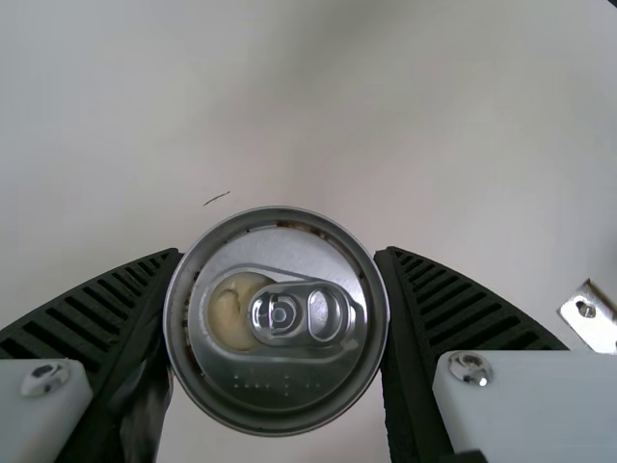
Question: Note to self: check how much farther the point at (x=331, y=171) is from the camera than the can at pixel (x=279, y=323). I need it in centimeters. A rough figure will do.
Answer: Roughly 21 cm.

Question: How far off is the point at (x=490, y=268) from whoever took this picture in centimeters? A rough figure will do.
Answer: Roughly 29 cm.

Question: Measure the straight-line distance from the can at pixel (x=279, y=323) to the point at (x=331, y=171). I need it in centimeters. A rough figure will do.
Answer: Roughly 22 cm.

